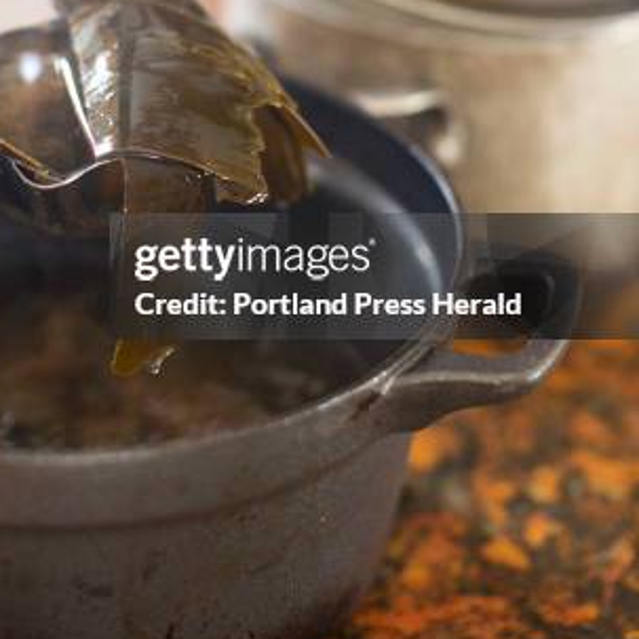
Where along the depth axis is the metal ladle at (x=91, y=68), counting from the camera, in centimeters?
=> 81.9 centimeters
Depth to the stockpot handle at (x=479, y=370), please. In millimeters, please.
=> 798 millimeters
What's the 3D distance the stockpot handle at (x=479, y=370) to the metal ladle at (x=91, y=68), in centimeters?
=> 16.5 centimeters
